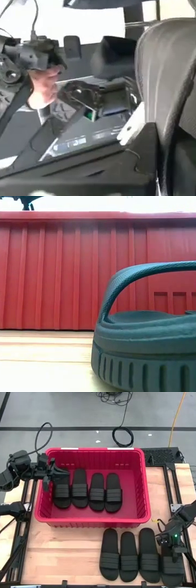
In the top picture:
which farther the point at column 69, row 93 vs the point at column 153, row 136: point at column 69, row 93
depth to the point at column 162, row 96 (centimetres): 9.6
distance camera to the point at column 167, row 67 (centimetres): 9.9
depth reading for the point at column 174, row 132 (centimetres): 8.4
the point at column 140, row 135 z distance from camera (centimetres): 8.6
